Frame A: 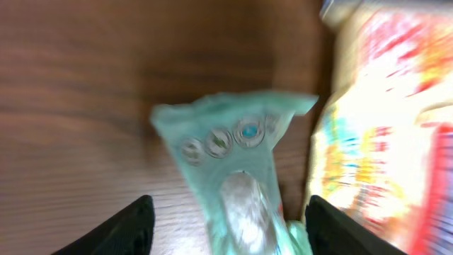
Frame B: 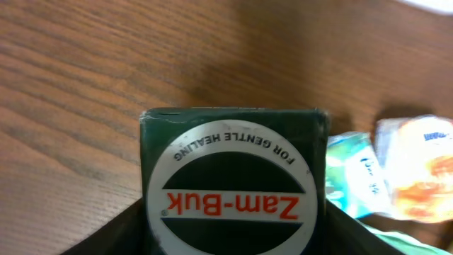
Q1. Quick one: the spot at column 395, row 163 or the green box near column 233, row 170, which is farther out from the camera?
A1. spot at column 395, row 163

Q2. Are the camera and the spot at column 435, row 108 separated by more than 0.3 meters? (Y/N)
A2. N

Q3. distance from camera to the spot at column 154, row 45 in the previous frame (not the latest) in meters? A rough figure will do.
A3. 0.11

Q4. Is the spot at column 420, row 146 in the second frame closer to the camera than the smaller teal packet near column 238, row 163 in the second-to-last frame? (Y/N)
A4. N

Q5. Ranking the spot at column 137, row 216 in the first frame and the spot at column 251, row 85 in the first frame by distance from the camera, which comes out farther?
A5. spot at column 251, row 85 in the first frame

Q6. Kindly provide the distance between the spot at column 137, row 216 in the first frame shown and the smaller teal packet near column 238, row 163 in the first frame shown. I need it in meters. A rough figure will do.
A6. 0.05

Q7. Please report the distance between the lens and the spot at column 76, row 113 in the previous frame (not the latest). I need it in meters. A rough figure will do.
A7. 0.11

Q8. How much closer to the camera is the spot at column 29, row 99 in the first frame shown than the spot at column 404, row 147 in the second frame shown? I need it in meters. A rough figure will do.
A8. 0.05

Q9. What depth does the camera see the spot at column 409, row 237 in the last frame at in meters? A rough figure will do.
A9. 0.16

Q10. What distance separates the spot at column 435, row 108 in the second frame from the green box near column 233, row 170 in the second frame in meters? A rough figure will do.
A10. 0.21

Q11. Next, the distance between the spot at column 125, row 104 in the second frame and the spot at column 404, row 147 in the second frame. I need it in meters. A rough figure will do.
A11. 0.19

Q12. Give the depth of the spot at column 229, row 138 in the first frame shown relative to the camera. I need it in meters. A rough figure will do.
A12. 0.11

